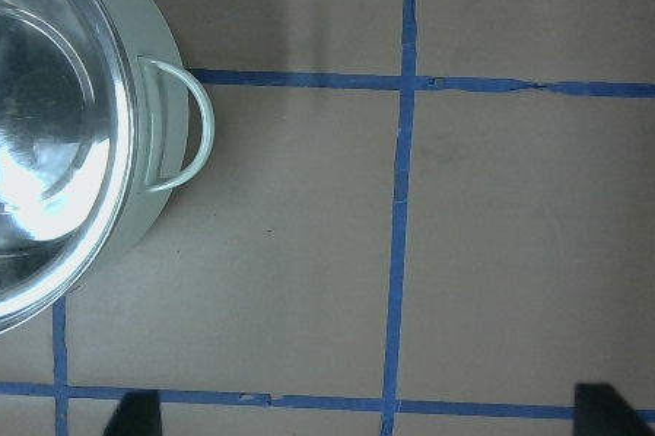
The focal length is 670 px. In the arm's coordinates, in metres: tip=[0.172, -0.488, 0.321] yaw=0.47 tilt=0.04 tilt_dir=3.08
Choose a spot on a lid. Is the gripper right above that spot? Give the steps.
Lid: pixel (2, 143)
Spot straight below the gripper: (345, 205)
Offset right in the image ≈ -0.219 m
Offset up in the image ≈ 0.050 m
Image right, in the arm's axes = (cos(yaw), sin(yaw)) = (cos(0.47), sin(0.47)) = (0.892, 0.453)
Image up, in the arm's axes = (-sin(yaw), cos(yaw)) = (-0.453, 0.892)
Move = offset right · image right + offset up · image up = -0.219 · (0.892, 0.453) + 0.050 · (-0.453, 0.892) = (-0.218, -0.055) m
Goal = tip + move = (0.172, -0.488) + (-0.218, -0.055) = (-0.046, -0.543) m
Distance to move = √((-0.218)² + (-0.055)²) = 0.225 m
Lined up (within 0.02 m)? 0.225 ≥ 0.02, so no
